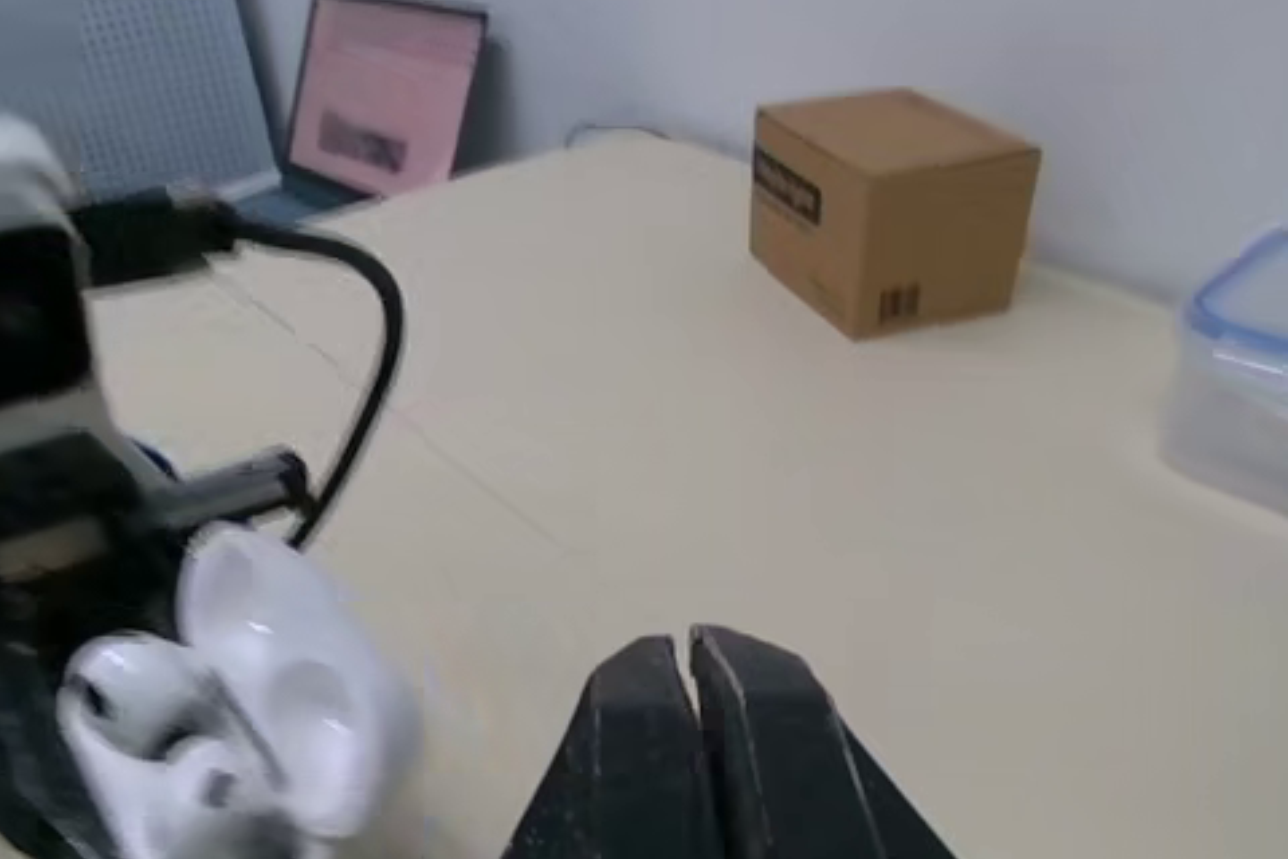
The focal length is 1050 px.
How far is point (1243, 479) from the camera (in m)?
0.439
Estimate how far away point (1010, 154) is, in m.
0.520
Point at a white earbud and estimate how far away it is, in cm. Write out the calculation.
Location: (146, 691)
Edge pixels: (89, 721), (197, 662)
Size in pixels = √((197 - 89)² + (721 - 662)²) = 123 px
Real size ≈ 1.5 cm
Distance = focal length × real size / size in pixels = 1050 × 1.5 / 123 = 12.8 cm
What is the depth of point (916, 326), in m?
0.574
